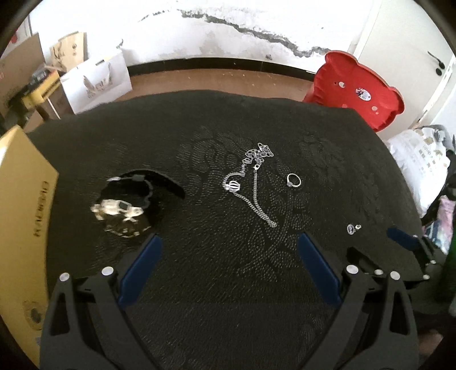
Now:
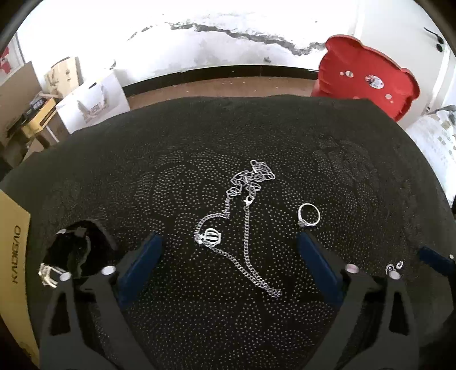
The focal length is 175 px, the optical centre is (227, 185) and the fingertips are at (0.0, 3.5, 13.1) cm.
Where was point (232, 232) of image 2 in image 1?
[246, 185]
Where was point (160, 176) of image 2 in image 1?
[196, 146]
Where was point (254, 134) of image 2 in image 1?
[260, 126]
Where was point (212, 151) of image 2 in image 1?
[232, 134]
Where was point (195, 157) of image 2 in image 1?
[221, 136]
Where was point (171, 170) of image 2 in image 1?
[204, 143]
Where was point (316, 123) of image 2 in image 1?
[304, 124]
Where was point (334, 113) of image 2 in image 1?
[319, 118]
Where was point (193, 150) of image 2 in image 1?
[218, 132]
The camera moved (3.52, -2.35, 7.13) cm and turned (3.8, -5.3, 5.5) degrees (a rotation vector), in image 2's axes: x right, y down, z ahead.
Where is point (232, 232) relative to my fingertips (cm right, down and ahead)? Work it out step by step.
In image 1: (246, 185)
Lens distortion: small
Without the rotation = (246, 185) rotated by (-3.8, 5.3, -5.5) degrees = (263, 194)
Parallax in y = 194 - 232 = -38 px
Pixels from centre = 194 - 185 = 9 px
Depth = (focal length × move down - pixels from centre × move ahead) / parallax = (175 × (-2.35) - 9 × 7.13) / (-38) = (-411.25 - 64.17) / (-38) = -475.42 / (-38) = 12.5 cm
Right of the camera ≈ 0.3 cm
Down from the camera ≈ 3.5 cm
Offset = (right, down, depth) - fingertips = (0.3, 3.5, 12.5) - (0.0, 3.5, 13.1) = (0.3, 0.0, -0.6) cm
Between the fingers? yes
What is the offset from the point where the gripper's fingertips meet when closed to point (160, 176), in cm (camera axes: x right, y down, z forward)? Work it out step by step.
In image 1: (196, 146)
Lens distortion: small
Without the rotation = (196, 146) rotated by (-3.8, 5.3, -5.5) degrees = (210, 161)
Parallax in x = 210 - 160 = 50 px
Pixels from centre = 210 - 227 = -17 px
Depth = (focal length × move right - pixels from centre × move ahead) / parallax = (175 × 3.52 - (-17) × 7.13) / 50 = (616 - (-121.21)) / 50 = 737.21 / 50 = 14.7 cm
Right of the camera ≈ -5.9 cm
Down from the camera ≈ -0.8 cm
Offset = (right, down, depth) - fingertips = (-5.9, -0.8, 14.7) - (0.0, 3.5, 13.1) = (-5.9, -4.3, 1.6) cm
Between the fingers? no
